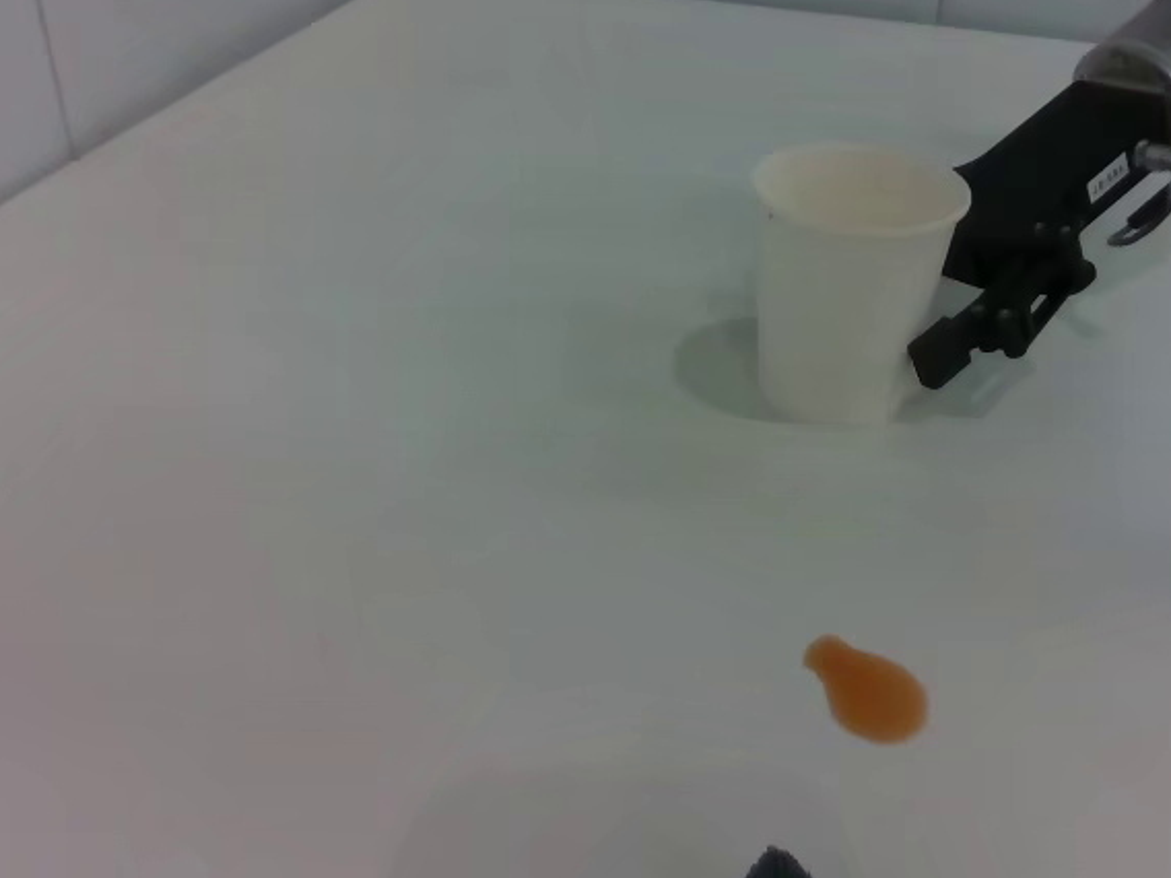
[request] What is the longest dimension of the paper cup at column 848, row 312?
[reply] Roughly 98 mm at its longest.
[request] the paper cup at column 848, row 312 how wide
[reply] Maybe 59 mm.
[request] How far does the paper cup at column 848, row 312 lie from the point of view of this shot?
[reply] About 408 mm.
